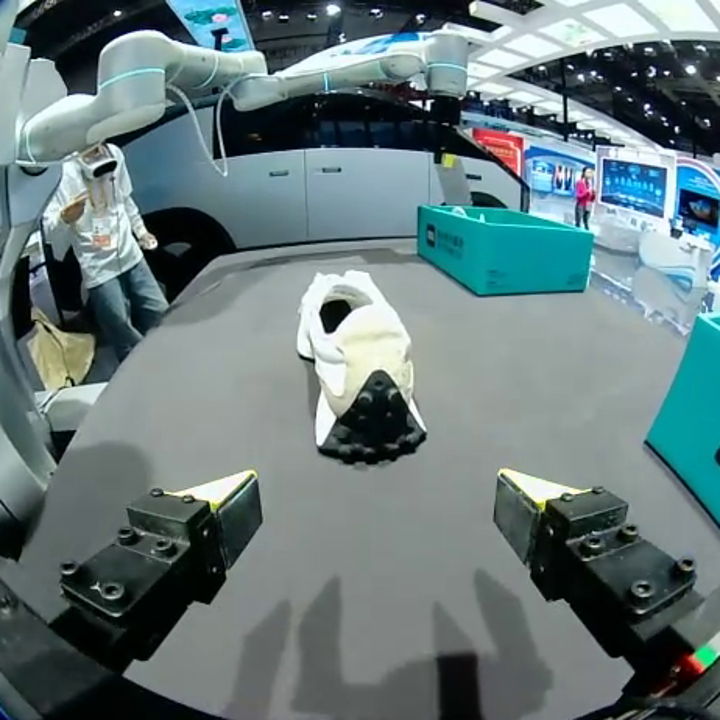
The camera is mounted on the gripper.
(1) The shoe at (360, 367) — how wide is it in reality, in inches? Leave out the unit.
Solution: 3.0
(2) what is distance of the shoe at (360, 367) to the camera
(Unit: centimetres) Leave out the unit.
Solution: 22.2
